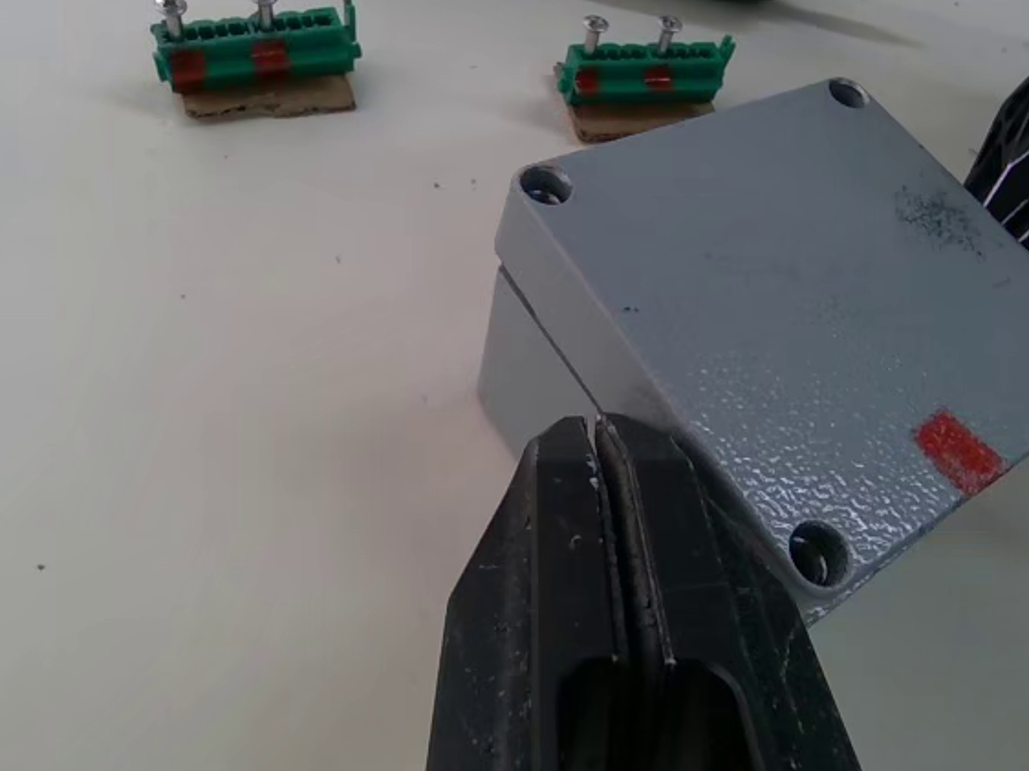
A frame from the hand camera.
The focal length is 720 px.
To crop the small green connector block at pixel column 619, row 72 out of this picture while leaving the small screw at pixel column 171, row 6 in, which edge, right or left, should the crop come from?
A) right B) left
A
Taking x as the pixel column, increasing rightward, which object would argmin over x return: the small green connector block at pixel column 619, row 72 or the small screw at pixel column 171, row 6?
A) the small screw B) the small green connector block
A
